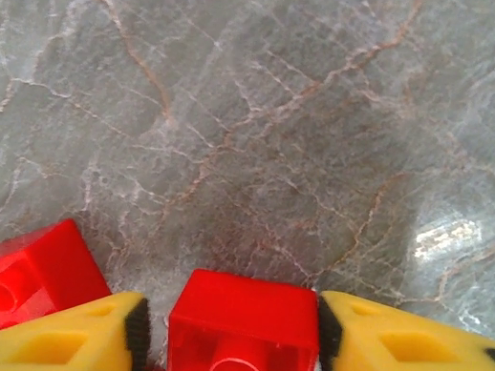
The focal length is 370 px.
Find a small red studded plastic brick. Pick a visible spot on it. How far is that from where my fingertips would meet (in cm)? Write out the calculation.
Where the fingertips would meet: at (232, 307), depth: about 9.3 cm
Small red studded plastic brick: at (241, 319), depth: about 8.0 cm
Ahead = object depth - fingertip depth = 8.0 - 9.3 = -1.3 cm
Right of the fingertips: about 0.2 cm
Down from the fingertips: about -0.3 cm
Distance = sqrt(ahead^2 + right^2 + down^2) = sqrt((-1.3)^2 + 0.2^2 + (-0.3)^2) = 1.3 cm
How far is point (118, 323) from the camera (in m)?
0.072
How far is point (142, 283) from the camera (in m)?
0.108
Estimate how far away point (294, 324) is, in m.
0.080
